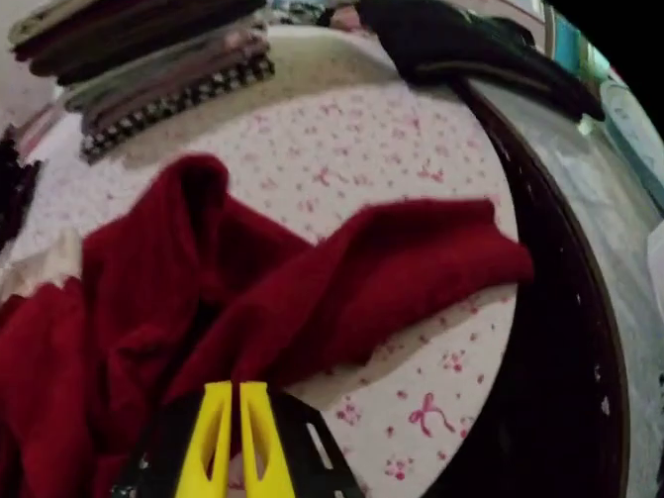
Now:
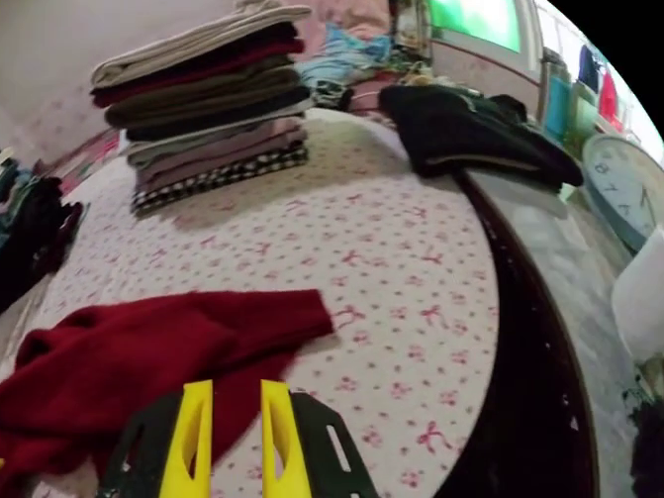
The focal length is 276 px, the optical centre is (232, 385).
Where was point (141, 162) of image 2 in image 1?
[80, 106]
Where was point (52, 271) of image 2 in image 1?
[12, 237]
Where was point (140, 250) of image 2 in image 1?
[89, 200]
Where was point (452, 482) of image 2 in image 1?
[454, 466]
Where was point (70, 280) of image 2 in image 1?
[29, 243]
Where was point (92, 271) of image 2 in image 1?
[47, 230]
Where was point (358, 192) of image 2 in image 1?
[333, 101]
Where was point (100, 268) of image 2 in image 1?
[54, 226]
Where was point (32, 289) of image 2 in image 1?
out of view
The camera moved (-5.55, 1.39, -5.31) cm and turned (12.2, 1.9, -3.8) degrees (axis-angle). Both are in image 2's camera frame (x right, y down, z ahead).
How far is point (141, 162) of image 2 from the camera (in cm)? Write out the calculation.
In image 1: (80, 106)
Lens distortion: too large to triangulate
Estimated depth ≈ 39.0 cm
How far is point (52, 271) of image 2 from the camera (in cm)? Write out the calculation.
In image 1: (12, 237)
Lens distortion: too large to triangulate
Estimated depth ≈ 54.9 cm
